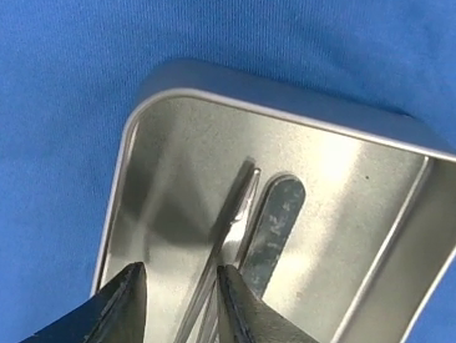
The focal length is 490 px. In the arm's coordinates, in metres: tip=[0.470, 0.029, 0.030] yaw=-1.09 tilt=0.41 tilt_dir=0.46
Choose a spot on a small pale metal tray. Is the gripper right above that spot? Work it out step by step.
Small pale metal tray: pixel (366, 205)
Going straight down, the gripper lands at: (183, 256)
Error right in the image ~ 0.055 m
Error up in the image ~ 0.019 m
Image right, in the arm's axes = (cos(yaw), sin(yaw)) = (cos(-1.09), sin(-1.09)) = (0.462, -0.887)
Image up, in the arm's axes = (-sin(yaw), cos(yaw)) = (0.887, 0.462)
Move = error right * image right + error up * image up = 0.055 * (0.462, -0.887) + 0.019 * (0.887, 0.462) = (0.042, -0.040) m
Goal = tip + move = (0.470, 0.029) + (0.042, -0.040) = (0.512, -0.011) m
Length of the move = sqrt(0.042**2 + (-0.040)**2) = 0.058 m
Lined up (within 0.02 m)? 0.058 >= 0.02, so no
